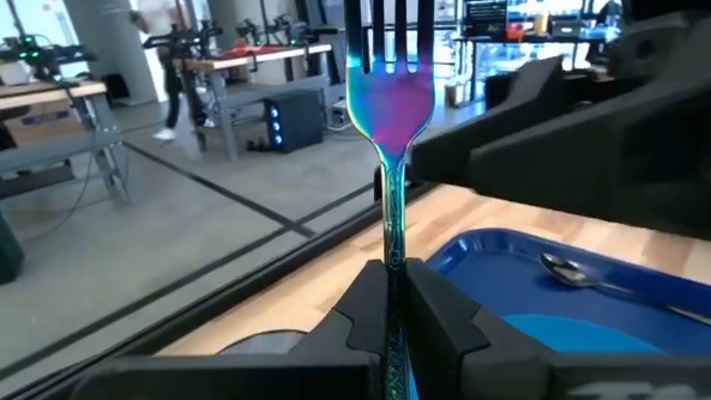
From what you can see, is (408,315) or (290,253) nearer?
(408,315)

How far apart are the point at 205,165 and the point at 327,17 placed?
2.175m

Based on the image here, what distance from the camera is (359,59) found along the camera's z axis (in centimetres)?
10.2

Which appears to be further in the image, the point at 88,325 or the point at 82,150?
the point at 82,150

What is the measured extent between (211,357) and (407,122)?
0.079 meters

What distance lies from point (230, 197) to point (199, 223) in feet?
1.317

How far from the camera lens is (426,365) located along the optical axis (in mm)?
77

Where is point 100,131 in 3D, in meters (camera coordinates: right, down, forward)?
(-1.825, -0.492, 2.784)

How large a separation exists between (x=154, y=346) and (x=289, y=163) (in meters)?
3.167

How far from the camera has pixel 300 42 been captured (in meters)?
4.062

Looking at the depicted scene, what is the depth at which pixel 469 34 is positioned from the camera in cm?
399.2

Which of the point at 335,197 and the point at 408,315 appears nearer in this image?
the point at 408,315

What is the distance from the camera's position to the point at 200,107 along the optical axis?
3.949 meters

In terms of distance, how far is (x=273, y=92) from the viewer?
370.3cm

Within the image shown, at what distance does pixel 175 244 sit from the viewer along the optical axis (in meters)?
2.341

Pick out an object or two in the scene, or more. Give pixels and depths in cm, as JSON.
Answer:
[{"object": "fork", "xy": [389, 104], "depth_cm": 10.2}, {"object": "dark spoon", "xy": [606, 288], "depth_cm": 42.1}]

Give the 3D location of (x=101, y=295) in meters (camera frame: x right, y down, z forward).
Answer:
(-1.287, 0.483, 1.949)

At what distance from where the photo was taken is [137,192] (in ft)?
10.249
